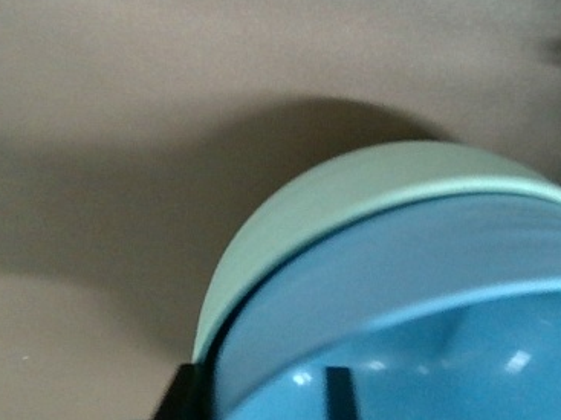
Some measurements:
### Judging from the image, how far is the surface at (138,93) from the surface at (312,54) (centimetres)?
~5.2 cm

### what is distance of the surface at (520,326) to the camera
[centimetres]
~19.1 cm

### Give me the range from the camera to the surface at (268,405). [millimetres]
~190 mm

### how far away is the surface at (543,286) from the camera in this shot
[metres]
~0.107 m

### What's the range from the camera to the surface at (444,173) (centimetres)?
~13.7 cm

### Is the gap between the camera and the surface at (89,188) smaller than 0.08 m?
No

